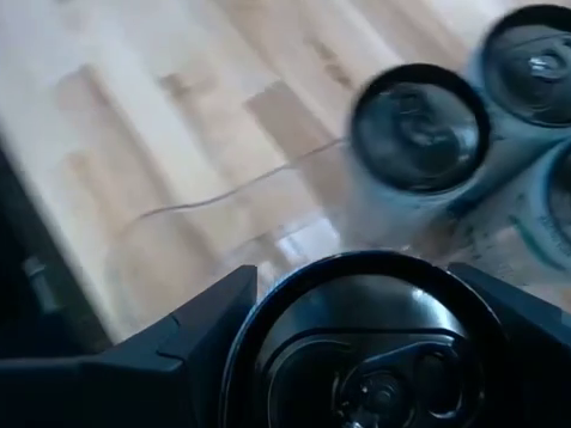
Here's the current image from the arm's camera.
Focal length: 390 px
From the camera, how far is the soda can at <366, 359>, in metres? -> about 0.075 metres
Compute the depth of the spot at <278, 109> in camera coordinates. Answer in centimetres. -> about 32.9 centimetres
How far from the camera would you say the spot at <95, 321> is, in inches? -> about 12.1 inches
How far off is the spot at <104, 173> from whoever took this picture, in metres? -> about 0.335 metres
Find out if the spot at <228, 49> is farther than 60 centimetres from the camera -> nope
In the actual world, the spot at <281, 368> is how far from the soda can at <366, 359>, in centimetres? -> about 1.7 centimetres
